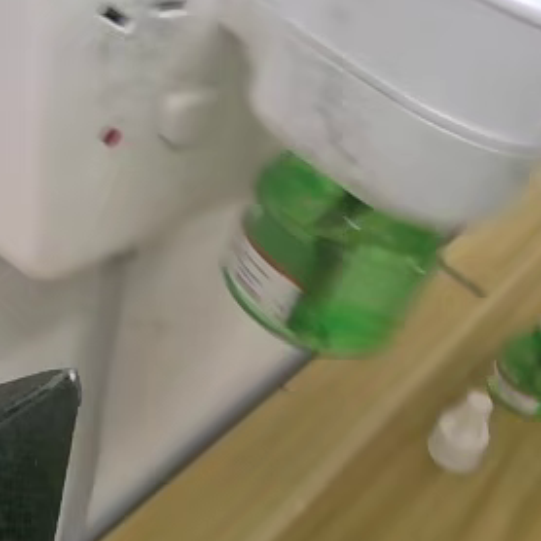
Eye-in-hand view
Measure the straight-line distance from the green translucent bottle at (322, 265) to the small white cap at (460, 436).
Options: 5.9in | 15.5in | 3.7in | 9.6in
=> 9.6in
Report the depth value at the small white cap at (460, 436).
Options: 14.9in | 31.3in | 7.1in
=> 14.9in
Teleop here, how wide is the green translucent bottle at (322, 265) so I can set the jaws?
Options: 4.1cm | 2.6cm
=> 4.1cm
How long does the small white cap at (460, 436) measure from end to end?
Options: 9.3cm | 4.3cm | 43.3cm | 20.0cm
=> 4.3cm
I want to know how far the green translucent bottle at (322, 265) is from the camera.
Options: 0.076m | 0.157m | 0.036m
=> 0.157m
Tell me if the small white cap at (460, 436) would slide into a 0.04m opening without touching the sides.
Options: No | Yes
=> Yes
